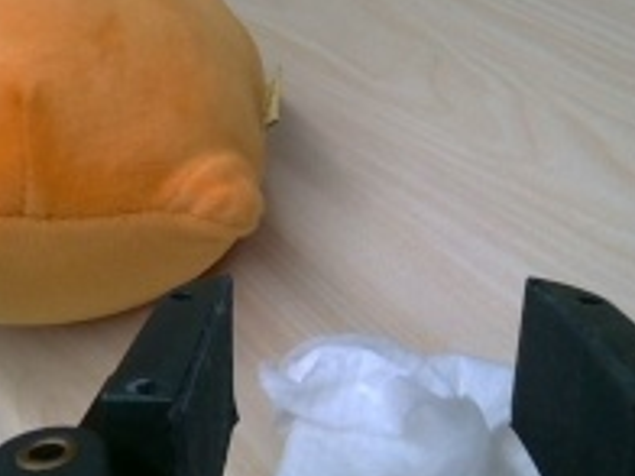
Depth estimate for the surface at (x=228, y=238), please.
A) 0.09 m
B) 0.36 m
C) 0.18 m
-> C
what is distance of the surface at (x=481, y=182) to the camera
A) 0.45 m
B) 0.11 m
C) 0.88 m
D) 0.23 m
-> D
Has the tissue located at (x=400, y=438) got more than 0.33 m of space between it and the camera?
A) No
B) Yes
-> A
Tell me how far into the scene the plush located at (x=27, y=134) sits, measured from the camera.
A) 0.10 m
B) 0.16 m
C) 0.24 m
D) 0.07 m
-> B
